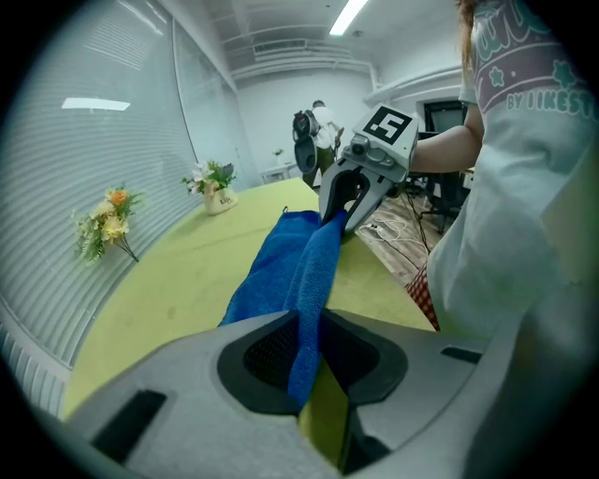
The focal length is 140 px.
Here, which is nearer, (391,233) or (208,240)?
(208,240)

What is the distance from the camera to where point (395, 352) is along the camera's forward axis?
0.046 meters

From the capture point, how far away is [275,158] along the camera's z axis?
8.553 feet

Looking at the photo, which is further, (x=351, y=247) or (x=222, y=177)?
(x=222, y=177)

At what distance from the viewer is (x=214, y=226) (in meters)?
0.354

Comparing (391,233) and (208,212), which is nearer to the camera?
(208,212)

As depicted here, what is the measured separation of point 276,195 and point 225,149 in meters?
1.284

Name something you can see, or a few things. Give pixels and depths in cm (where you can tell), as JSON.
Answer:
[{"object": "person", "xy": [322, 133]}, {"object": "blue cloth", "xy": [304, 323], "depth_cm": 10.8}, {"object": "small vase", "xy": [218, 195], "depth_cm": 42.9}]

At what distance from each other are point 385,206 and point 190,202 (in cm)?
235.6

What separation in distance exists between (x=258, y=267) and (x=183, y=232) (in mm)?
399

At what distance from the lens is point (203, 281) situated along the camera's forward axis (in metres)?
0.180

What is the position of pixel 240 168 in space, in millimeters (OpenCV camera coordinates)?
(-832, -912, 1608)

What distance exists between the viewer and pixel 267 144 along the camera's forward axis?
244.2 centimetres

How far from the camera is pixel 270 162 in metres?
2.616

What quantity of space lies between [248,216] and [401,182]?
0.343 meters

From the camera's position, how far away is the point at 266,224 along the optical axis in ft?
0.964

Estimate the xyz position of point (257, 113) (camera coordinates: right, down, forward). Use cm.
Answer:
(-91.1, -244.1, 211.6)

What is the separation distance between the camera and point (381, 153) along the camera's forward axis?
0.537 ft
